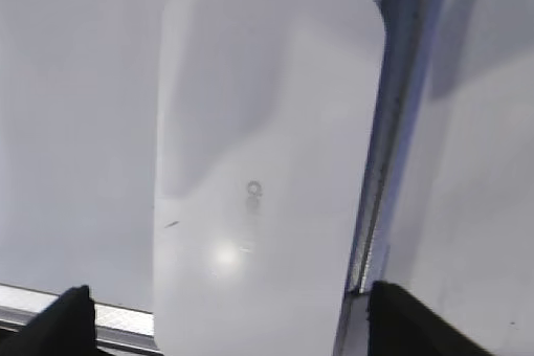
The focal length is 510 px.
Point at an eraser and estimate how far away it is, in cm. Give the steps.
Position in the image: (268, 177)
Endpoints: (156, 171), (361, 187)
Apparent size = √((361 - 156)² + (187 - 171)²) = 206 px
True size ≈ 6.2 cm
Distance = focal length · true size / apparent size = 510 · 6.2 / 206 = 15.3 cm
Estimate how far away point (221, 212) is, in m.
0.16
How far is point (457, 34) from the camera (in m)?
0.17
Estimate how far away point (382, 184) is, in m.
0.18
